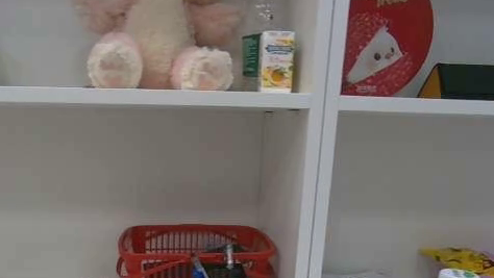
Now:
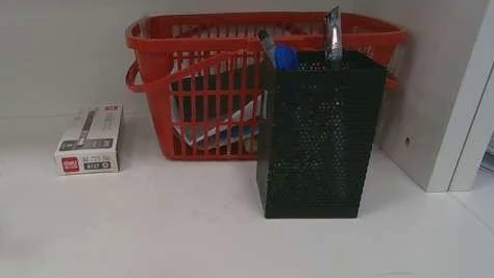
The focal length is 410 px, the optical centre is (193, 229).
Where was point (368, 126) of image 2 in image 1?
out of view
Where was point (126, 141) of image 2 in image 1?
out of view
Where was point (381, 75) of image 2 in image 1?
out of view
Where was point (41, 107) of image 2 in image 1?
[55, 276]
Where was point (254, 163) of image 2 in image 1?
out of view
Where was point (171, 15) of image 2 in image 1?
[145, 225]
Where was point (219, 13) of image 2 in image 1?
[175, 224]
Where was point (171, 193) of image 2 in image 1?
out of view
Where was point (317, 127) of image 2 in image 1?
out of view
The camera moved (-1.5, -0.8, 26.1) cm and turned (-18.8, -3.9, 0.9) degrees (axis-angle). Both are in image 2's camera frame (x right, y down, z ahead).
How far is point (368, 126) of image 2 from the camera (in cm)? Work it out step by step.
Match in image 1: out of view, so can't triangulate
Depth ~ 27.3 cm
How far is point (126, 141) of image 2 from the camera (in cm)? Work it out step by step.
Match in image 1: out of view, so can't triangulate
Depth ~ 45.4 cm
